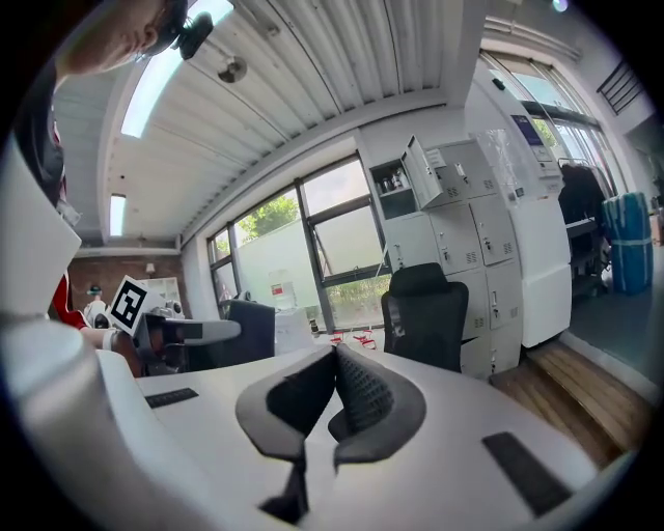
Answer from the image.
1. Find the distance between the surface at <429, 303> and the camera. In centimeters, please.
Somewhere near 84.4cm.
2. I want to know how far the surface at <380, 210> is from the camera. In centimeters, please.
Estimated at 106.2cm.
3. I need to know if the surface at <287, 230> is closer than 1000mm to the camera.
no
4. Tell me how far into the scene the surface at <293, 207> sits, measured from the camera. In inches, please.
The depth is 87.8in.
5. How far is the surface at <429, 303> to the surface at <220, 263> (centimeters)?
About 370.0cm apart.
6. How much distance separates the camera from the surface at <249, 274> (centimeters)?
Depth: 261.8cm.
